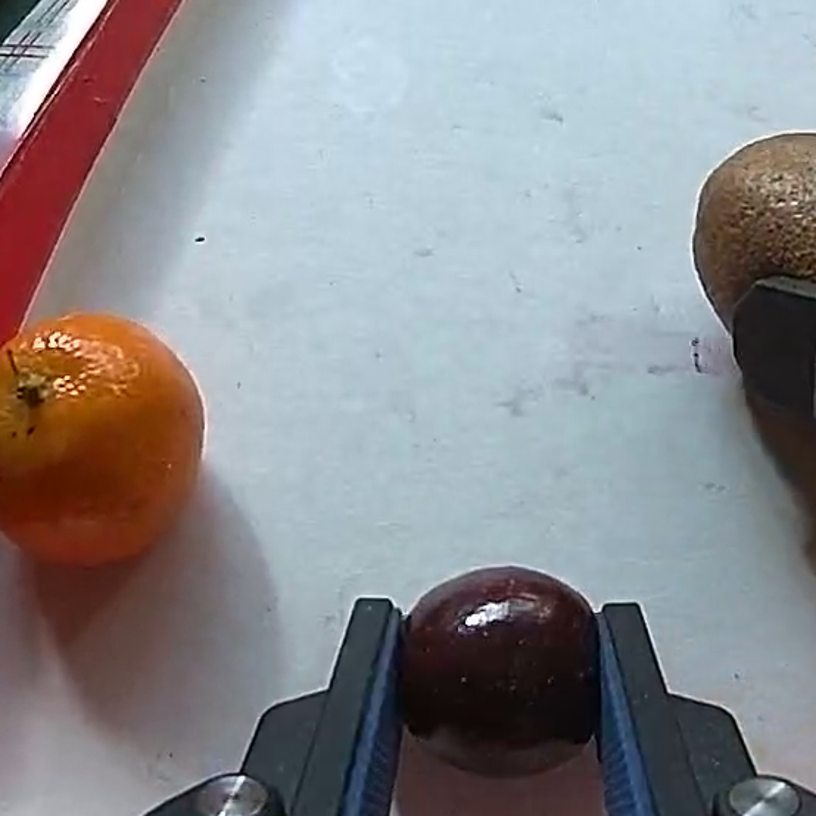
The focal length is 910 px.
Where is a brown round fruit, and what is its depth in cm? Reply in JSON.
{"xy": [503, 644], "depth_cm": 10.6}
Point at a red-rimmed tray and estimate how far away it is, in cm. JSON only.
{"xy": [477, 12], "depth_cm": 20.3}
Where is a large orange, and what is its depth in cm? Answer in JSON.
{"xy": [84, 417], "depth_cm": 11.2}
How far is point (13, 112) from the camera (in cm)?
18.4
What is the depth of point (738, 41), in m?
0.205
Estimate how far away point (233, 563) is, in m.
0.134
